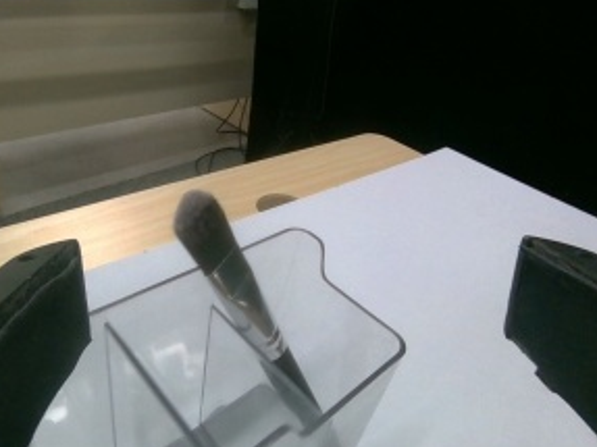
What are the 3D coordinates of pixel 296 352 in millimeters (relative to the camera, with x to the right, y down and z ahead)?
(-1, 57, 200)

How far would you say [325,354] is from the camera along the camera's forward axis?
7.44 inches

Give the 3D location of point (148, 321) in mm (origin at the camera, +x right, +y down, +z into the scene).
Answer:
(-49, 32, 142)

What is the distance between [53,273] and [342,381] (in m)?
0.140

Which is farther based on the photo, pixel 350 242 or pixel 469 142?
pixel 469 142

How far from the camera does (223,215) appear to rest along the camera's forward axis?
0.148 meters

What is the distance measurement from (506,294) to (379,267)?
0.093 m

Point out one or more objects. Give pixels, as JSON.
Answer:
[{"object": "clear organizer", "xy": [352, 325]}]

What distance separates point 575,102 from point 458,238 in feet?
2.223

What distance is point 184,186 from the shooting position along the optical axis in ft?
1.379

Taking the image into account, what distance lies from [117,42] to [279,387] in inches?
56.54

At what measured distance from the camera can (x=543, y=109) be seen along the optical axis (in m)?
0.948

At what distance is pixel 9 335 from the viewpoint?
0.199 ft

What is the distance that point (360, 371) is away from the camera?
0.179 metres

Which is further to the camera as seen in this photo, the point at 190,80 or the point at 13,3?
the point at 190,80

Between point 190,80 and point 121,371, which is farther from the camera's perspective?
point 190,80

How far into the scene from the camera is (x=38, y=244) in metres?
0.317

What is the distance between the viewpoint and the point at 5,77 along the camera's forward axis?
113.5 centimetres
